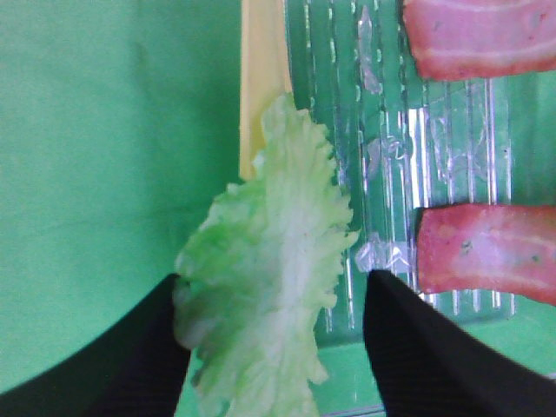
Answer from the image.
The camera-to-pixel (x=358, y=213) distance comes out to 205mm.
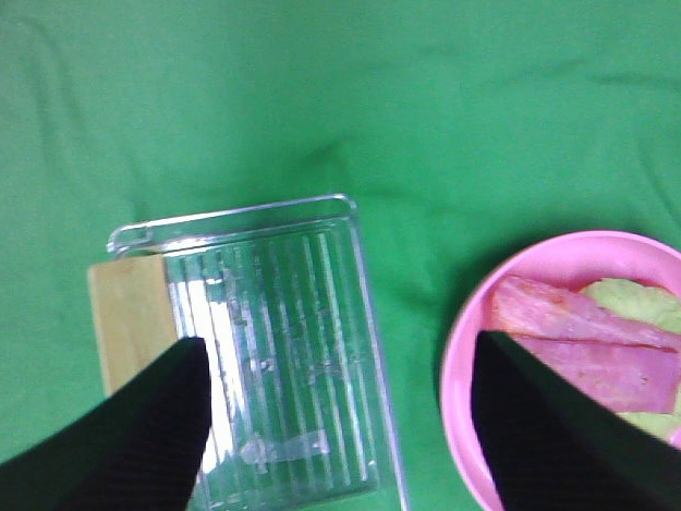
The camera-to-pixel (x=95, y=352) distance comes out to 328mm.
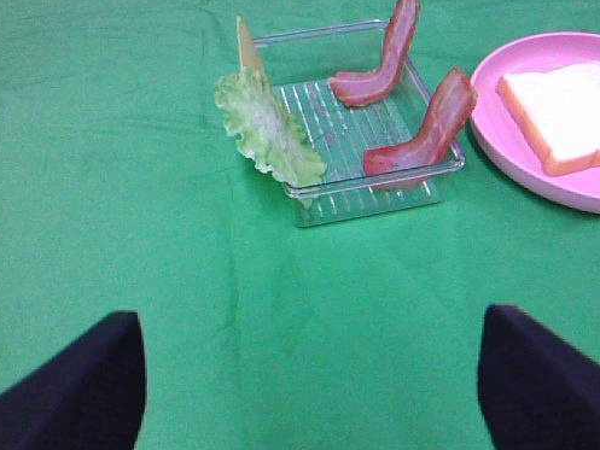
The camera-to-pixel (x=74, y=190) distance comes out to 479mm.
